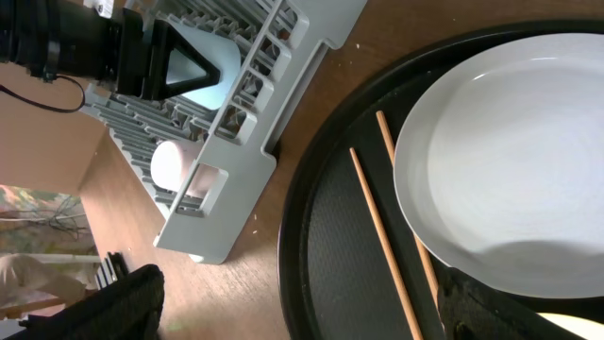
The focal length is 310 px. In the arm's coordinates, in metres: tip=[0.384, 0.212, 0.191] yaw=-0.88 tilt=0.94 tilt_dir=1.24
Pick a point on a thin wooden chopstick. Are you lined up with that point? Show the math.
Thin wooden chopstick: at (406, 301)
Where the gripper would land, going straight down: (442, 277)
Error right in the image ≈ -0.031 m
Error up in the image ≈ -0.019 m
Image right, in the arm's axes = (cos(yaw), sin(yaw)) = (cos(-0.88), sin(-0.88)) = (0.637, -0.771)
Image up, in the arm's axes = (-sin(yaw), cos(yaw)) = (0.771, 0.637)
Move = error right × image right + error up × image up = -0.031 × (0.637, -0.771) + (-0.019) × (0.771, 0.637) = (-0.034, 0.012) m
New position = tip + move = (0.384, 0.212) + (-0.034, 0.012) = (0.350, 0.224) m
Length of the move = √((-0.034)² + 0.012²) = 0.036 m
Lined up (within 0.02 m)? 0.036 ≥ 0.02, so no
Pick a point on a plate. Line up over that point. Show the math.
Plate: at (500, 160)
Where the gripper would land, going straight down: (442, 277)
Error right in the image ≈ 0.056 m
Error up in the image ≈ 0.088 m
Image right, in the arm's axes = (cos(yaw), sin(yaw)) = (cos(-0.88), sin(-0.88)) = (0.637, -0.771)
Image up, in the arm's axes = (-sin(yaw), cos(yaw)) = (0.771, 0.637)
Move = error right × image right + error up × image up = 0.056 × (0.637, -0.771) + 0.088 × (0.771, 0.637) = (0.104, 0.013) m
New position = tip + move = (0.384, 0.212) + (0.104, 0.013) = (0.488, 0.225) m
Length of the move = √(0.104² + 0.013²) = 0.105 m
Lined up before the move (within 0.02 m)? 0.105 ≥ 0.02, so no
